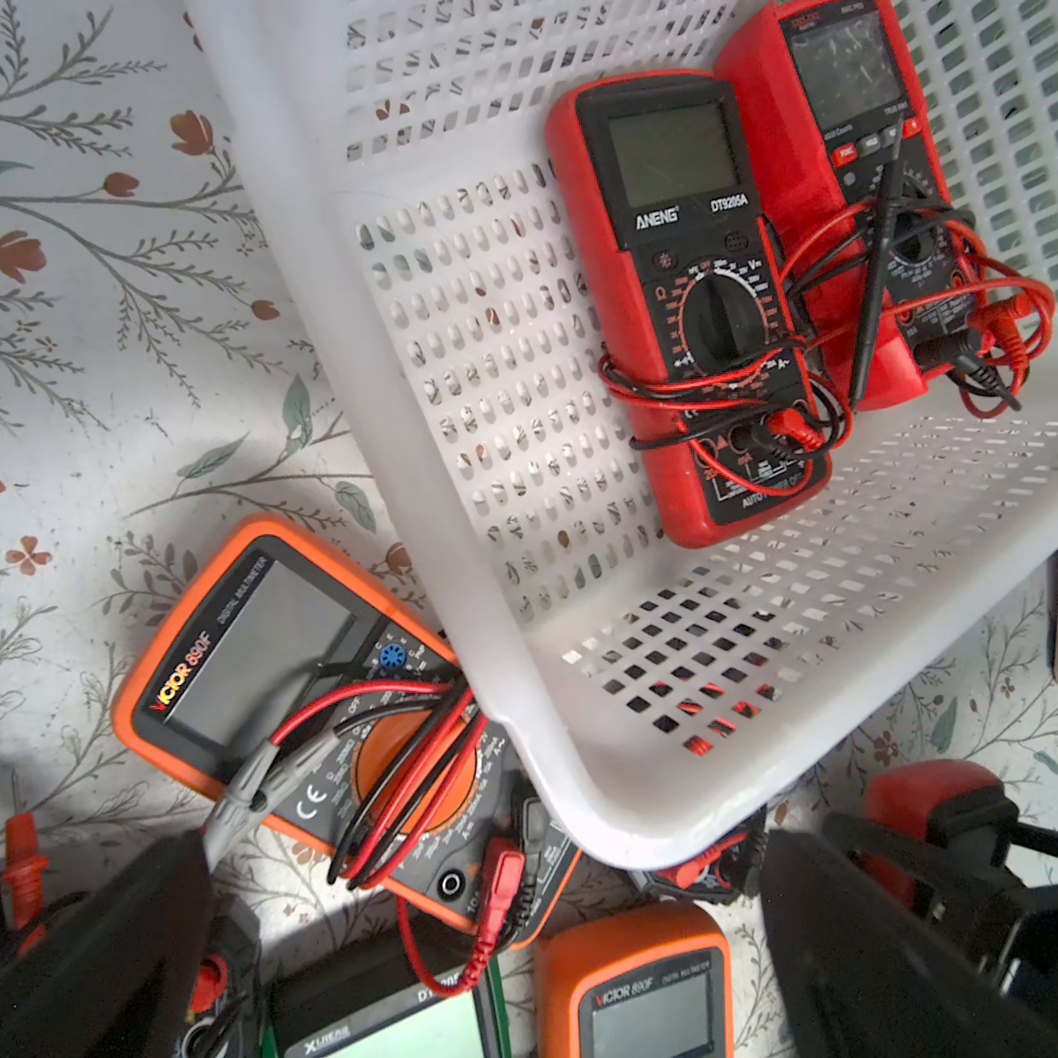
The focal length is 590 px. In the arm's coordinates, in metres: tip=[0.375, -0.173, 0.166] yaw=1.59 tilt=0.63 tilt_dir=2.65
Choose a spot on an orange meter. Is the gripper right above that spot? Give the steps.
Orange meter: at (302, 690)
Spot straight below the gripper: (371, 723)
Gap right in the image ~ -0.021 m
Gap up in the image ~ 0.009 m
Image right, in the arm's axes = (cos(yaw), sin(yaw)) = (cos(1.59), sin(1.59)) = (-0.019, 1.000)
Image up, in the arm's axes = (-sin(yaw), cos(yaw)) = (-1.000, -0.019)
Move = gap right * image right + gap up * image up = -0.021 * (-0.019, 1.000) + 0.009 * (-1.000, -0.019) = (-0.009, -0.021) m
Goal = tip + move = (0.375, -0.173) + (-0.009, -0.021) = (0.366, -0.194) m
Distance to move = sqrt((-0.009)**2 + (-0.021)**2) = 0.023 m
Lined up (within 0.02 m)? 0.023 >= 0.02, so no
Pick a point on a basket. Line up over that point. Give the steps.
Basket: at (289, 238)
Spot straight below the gripper: (371, 723)
Gap right in the image ~ -0.029 m
Gap up in the image ~ 0.115 m
Image right, in the arm's axes = (cos(yaw), sin(yaw)) = (cos(1.59), sin(1.59)) = (-0.019, 1.000)
Image up, in the arm's axes = (-sin(yaw), cos(yaw)) = (-1.000, -0.019)
Move = gap right * image right + gap up * image up = -0.029 * (-0.019, 1.000) + 0.115 * (-1.000, -0.019) = (-0.114, -0.031) m
Goal = tip + move = (0.375, -0.173) + (-0.114, -0.031) = (0.261, -0.204) m
Distance to move = sqrt((-0.114)**2 + (-0.031)**2) = 0.118 m
Already lined up (within 0.02 m)? 0.118 >= 0.02, so no
